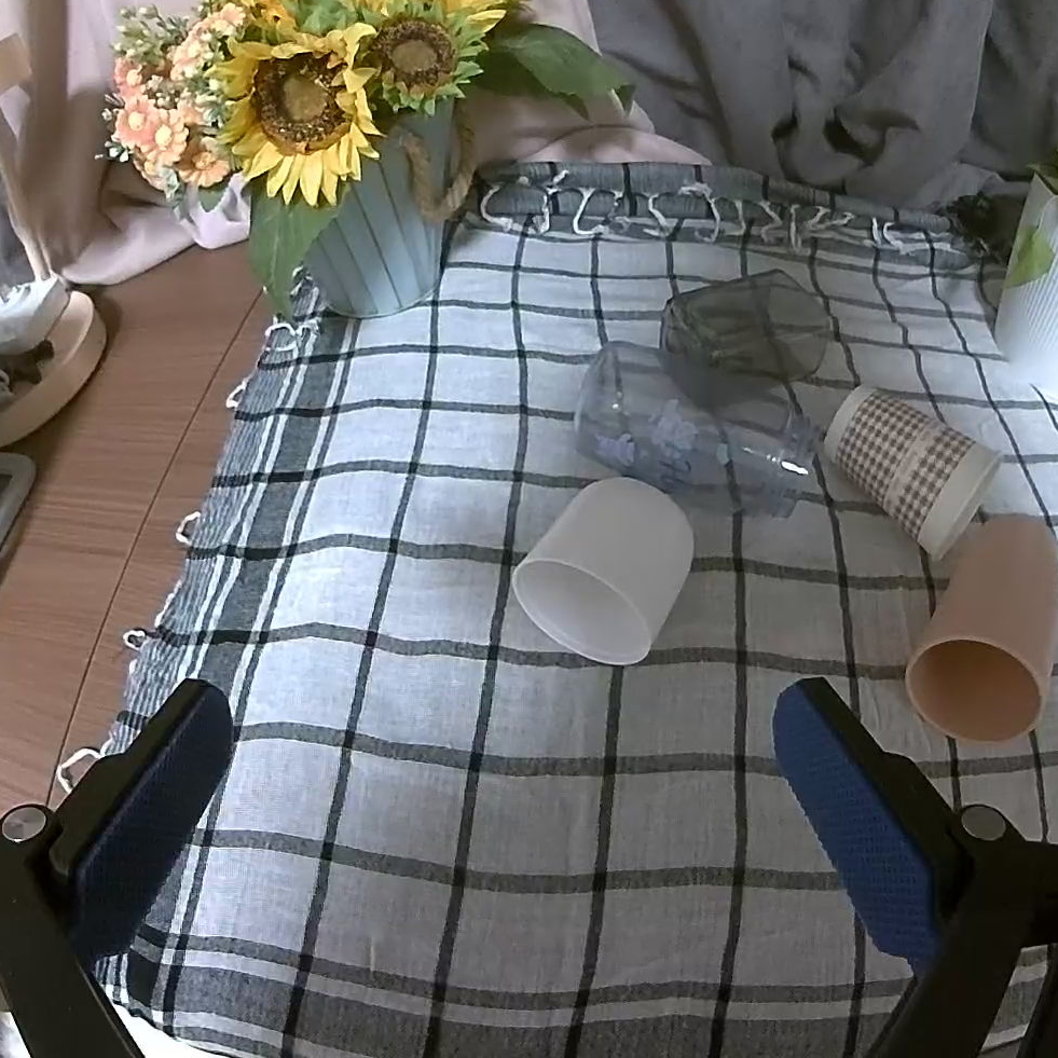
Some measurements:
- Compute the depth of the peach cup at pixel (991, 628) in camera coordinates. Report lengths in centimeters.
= 22.4
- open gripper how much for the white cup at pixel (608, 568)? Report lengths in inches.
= 2.5
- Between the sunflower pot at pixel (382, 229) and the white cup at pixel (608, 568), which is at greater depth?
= sunflower pot
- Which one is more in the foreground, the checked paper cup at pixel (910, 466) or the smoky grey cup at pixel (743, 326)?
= checked paper cup
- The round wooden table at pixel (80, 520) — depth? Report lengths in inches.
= 15.1
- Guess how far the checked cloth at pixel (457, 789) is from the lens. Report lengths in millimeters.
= 272
